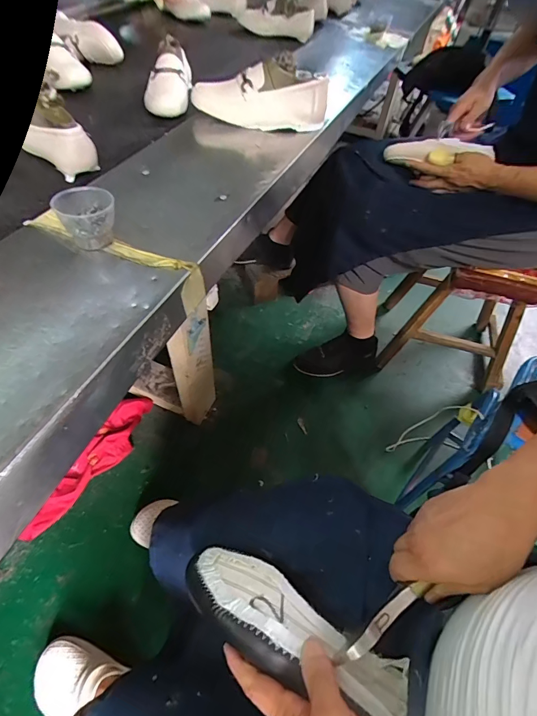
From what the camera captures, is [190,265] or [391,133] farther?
[391,133]

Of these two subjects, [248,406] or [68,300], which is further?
[248,406]

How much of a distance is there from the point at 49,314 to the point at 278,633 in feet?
1.214

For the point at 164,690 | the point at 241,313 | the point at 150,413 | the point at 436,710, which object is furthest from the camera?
the point at 241,313

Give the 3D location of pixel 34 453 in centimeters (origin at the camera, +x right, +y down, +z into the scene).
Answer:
(-18.7, 7.6, 30.2)

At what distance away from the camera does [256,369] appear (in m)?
1.197

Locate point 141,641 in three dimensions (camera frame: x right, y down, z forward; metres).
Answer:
(-0.253, 0.563, 0.753)

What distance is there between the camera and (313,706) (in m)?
0.282

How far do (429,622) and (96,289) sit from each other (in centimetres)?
45.9

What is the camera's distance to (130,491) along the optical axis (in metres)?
0.953

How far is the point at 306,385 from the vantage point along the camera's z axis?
1.161 m

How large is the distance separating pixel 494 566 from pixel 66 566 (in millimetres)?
893

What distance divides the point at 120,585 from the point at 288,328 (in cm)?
87.1

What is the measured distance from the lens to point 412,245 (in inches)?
32.56

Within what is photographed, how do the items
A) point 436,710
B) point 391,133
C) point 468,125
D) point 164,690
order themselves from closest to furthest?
point 436,710 < point 164,690 < point 468,125 < point 391,133

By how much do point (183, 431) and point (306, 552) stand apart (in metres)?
0.712

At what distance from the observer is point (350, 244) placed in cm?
85.3

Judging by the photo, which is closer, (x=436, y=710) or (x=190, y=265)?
(x=436, y=710)

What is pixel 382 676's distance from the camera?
32.6 cm

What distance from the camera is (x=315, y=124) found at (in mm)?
691

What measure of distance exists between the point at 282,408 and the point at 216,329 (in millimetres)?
341

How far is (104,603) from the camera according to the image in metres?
0.796

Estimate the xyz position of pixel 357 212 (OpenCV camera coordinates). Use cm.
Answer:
(19.5, -31.8, 83.0)
